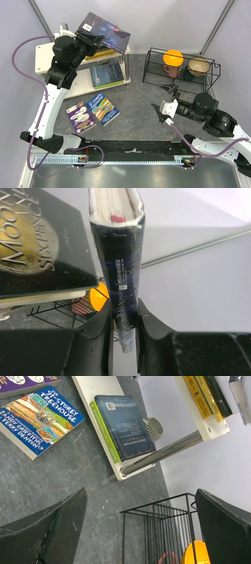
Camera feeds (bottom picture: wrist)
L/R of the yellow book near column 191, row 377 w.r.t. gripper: right
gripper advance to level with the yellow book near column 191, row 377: 31 centimeters
